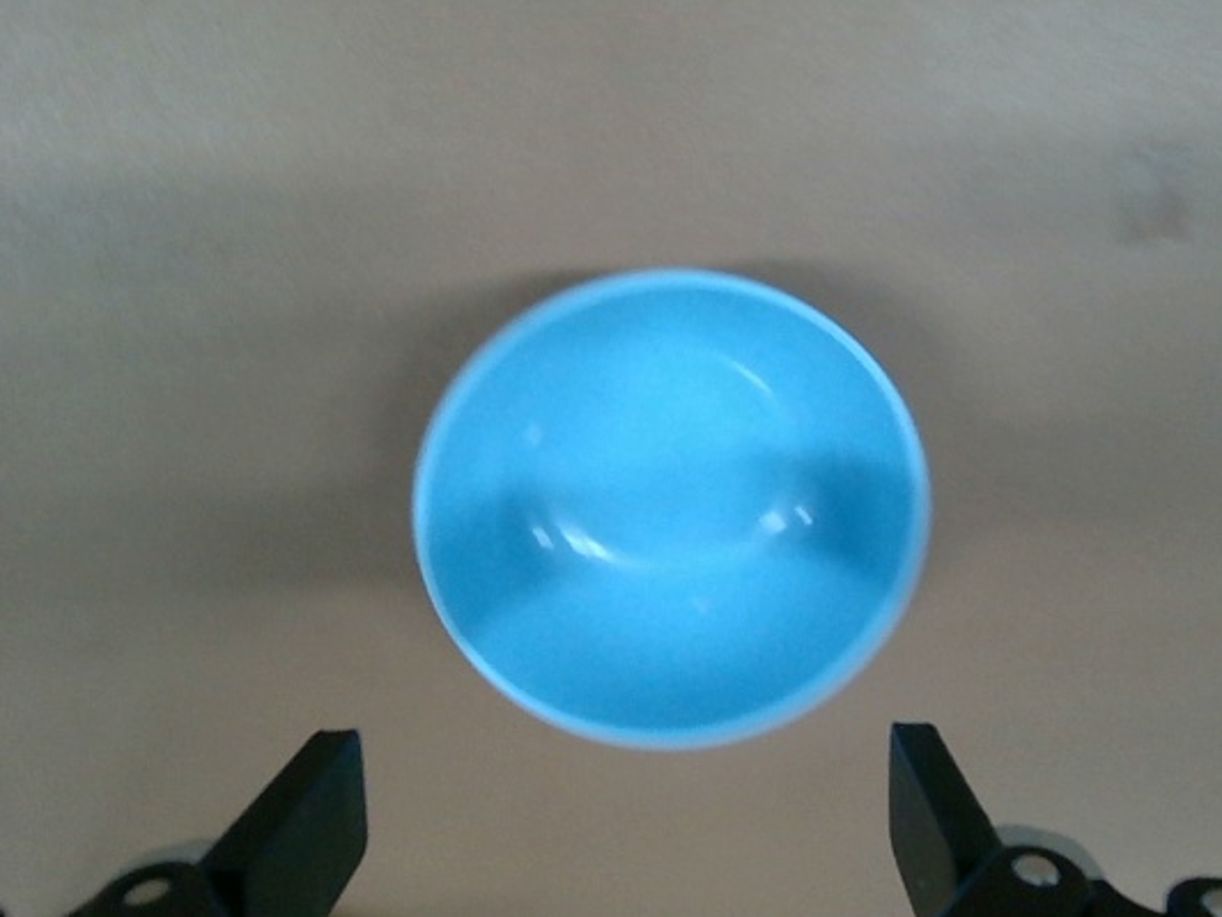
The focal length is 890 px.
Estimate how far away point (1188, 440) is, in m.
0.300
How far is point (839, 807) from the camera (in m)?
0.332
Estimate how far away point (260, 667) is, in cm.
29.5
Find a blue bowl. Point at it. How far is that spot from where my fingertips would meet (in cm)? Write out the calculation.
Where the fingertips would meet: pixel (631, 744), depth: about 16.4 cm
Blue bowl: pixel (671, 483), depth: about 27.8 cm
Forward = object depth - fingertip depth = 27.8 - 16.4 = 11.4 cm
Right of the fingertips: about 0.6 cm
Down from the fingertips: about -3.9 cm
Total distance = sqrt(forward^2 + right^2 + down^2) = sqrt(11.4^2 + 0.6^2 + (-3.9)^2) = 12.1 cm
